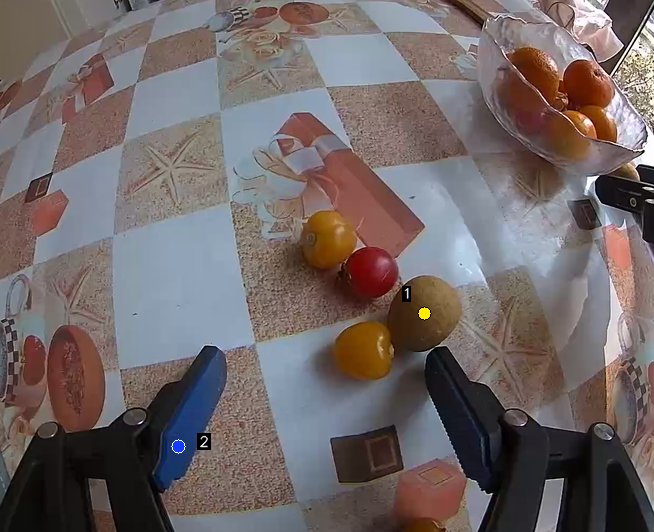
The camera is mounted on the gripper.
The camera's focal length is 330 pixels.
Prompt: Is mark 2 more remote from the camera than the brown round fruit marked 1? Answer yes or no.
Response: no

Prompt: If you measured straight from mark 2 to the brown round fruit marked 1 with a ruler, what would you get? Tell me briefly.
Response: Around 86 mm, point to point.

